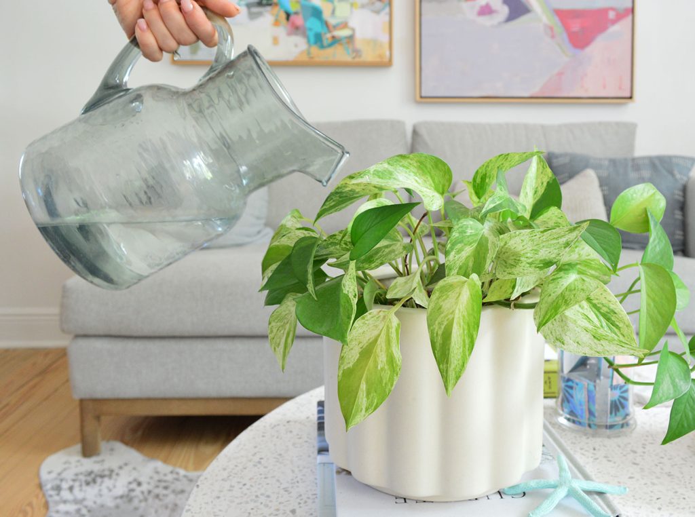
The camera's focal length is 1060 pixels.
Prompt: Tell me how far into the scene the point at x=454, y=419 sits, measured from the camera. Reply in plain English.
Response: I'd estimate 96.8 centimetres.

Prompt: How much is the distance from the glass pitcher @ x=167, y=165 to the point at x=658, y=317? Reply in plain English.
Response: That's roughly 44.2 centimetres.

Prompt: How far into the scene is the white ceramic planter @ x=442, y=423, counting from the camera? Reply in plain English.
Response: Its depth is about 96.9 centimetres.

Prompt: Give the depth of the glass pitcher @ x=167, y=165 relative to the camera. Reply in plain English.
Response: Around 91.0 centimetres.

Prompt: Give me the depth of the point at x=155, y=206. Reply in plain English.
Response: About 90.8 centimetres.

Prompt: camera to the point at x=294, y=138 distance pls
Reply in plain English.
Response: 91.8 centimetres.

